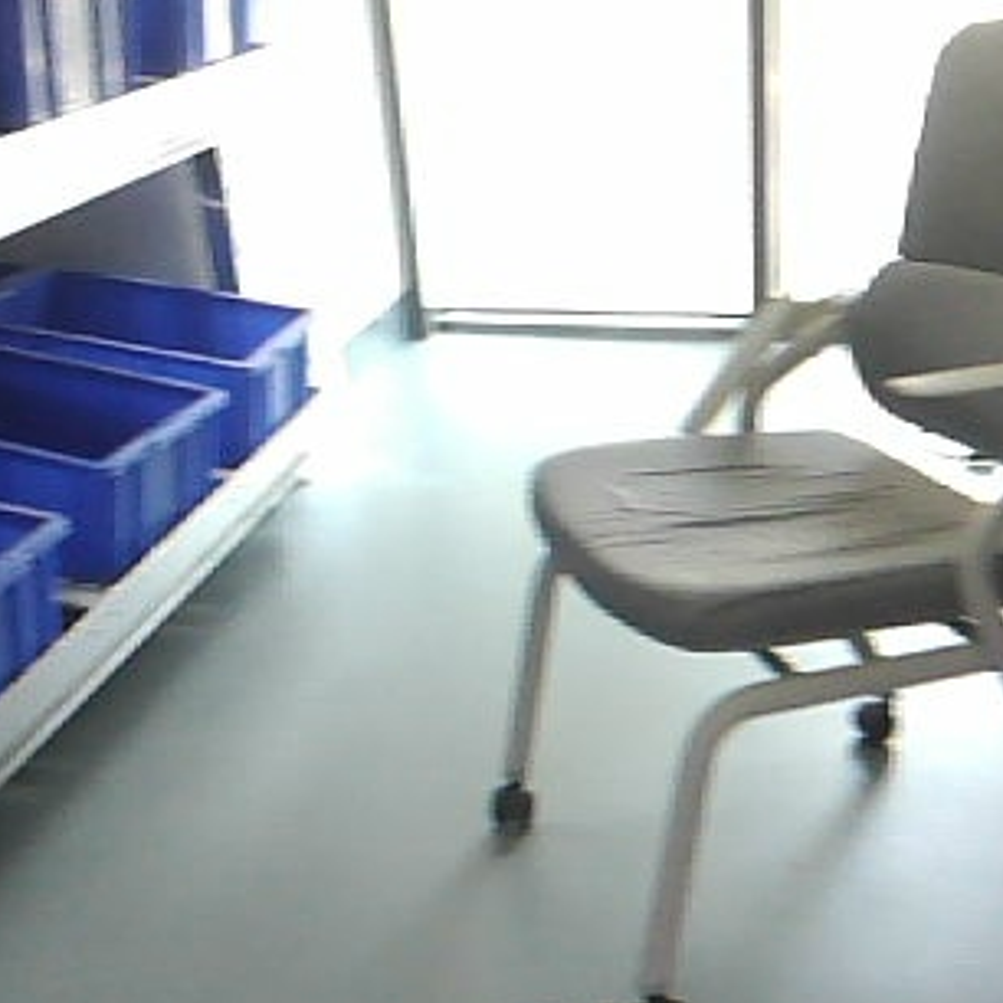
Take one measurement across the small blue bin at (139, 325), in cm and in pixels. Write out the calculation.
Physical size ≈ 45.9 cm
Opposite edges: (32, 271), (298, 405)
Apparent size = √((298 − 32)² + (405 − 271)²) = 298 px
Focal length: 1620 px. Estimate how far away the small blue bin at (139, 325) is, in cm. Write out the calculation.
Depth = focal length × physical size ÷ apparent size = 1620 × 45.9 ÷ 298 = 249.5 cm
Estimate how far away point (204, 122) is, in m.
2.312
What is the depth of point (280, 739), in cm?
220.4
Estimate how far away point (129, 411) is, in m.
2.339
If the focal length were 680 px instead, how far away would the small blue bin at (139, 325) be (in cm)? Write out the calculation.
Depth = focal length × physical size ÷ apparent size = 680 × 45.9 ÷ 298 = 104.7 cm
